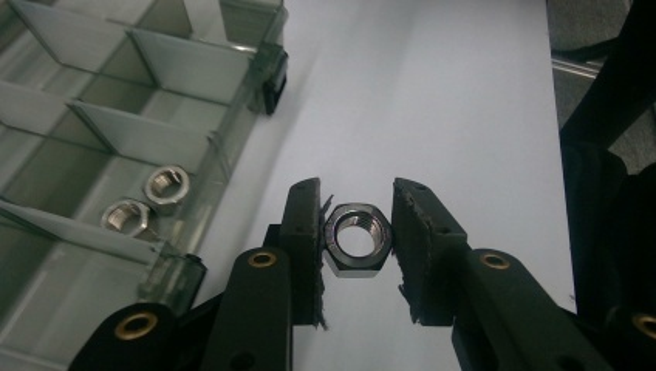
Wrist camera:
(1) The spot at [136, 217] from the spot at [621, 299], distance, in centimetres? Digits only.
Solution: 27.4
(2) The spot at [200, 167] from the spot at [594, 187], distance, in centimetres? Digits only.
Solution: 29.7
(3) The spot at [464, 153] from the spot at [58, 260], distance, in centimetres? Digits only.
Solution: 21.4
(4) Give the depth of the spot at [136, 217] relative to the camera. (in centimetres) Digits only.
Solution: 16.1
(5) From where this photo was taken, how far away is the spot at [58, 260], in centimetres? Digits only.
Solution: 15.0
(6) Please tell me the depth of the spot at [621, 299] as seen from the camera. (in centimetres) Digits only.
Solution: 19.9
